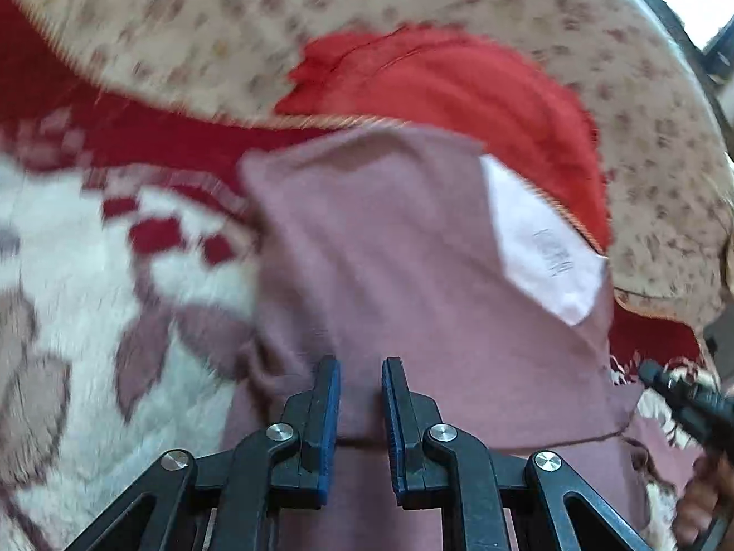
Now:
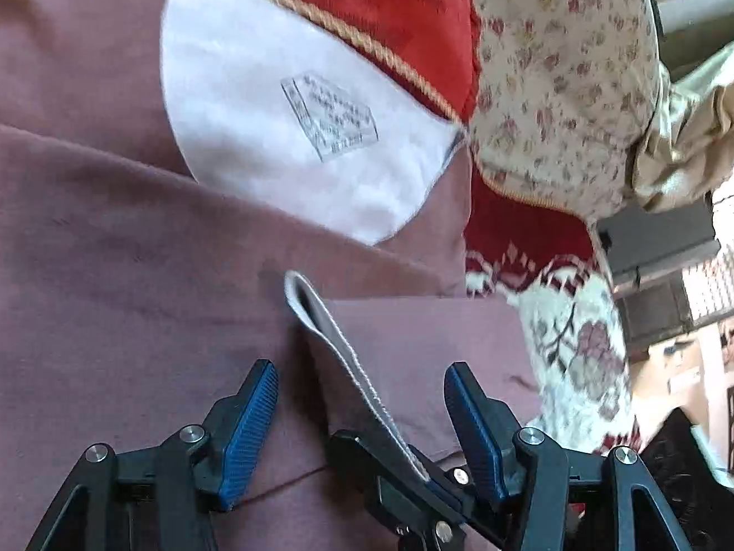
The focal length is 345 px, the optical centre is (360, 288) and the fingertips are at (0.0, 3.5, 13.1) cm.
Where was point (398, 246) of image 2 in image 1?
[584, 330]
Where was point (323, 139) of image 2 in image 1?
[551, 266]
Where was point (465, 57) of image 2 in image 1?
[601, 209]
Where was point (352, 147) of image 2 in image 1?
[562, 270]
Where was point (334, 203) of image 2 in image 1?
[556, 300]
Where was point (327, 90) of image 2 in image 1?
[551, 238]
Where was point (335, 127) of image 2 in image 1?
[555, 260]
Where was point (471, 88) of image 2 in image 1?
[606, 230]
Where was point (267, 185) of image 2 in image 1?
[533, 286]
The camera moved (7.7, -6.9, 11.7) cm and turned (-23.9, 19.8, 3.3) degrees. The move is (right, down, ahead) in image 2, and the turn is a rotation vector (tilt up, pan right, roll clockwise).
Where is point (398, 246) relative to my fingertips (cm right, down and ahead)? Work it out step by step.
In image 1: (584, 330)
Lens distortion: too large to triangulate
Depth by eye ≈ 19.0 cm
Right of the camera = (x - centre x) · depth / focal length = (398 - 360) · 19.0 / 345 = 2.1 cm
Down from the camera = (y - centre y) · depth / focal length = (246 - 288) · 19.0 / 345 = -2.3 cm
From the fingertips = (right, down, depth) - fingertips = (2.1, -2.3, 19.0) - (0.0, 3.5, 13.1) = (2.1, -5.8, 5.9) cm
Between the fingers? no
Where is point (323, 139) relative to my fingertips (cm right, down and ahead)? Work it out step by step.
In image 1: (551, 266)
Lens distortion: too large to triangulate
Depth by eye ≈ 13.6 cm
Right of the camera ≈ -1.6 cm
Down from the camera ≈ -6.3 cm
From the fingertips = (right, down, depth) - fingertips = (-1.6, -6.3, 13.6) - (0.0, 3.5, 13.1) = (-1.6, -9.8, 0.5) cm
Between the fingers? no
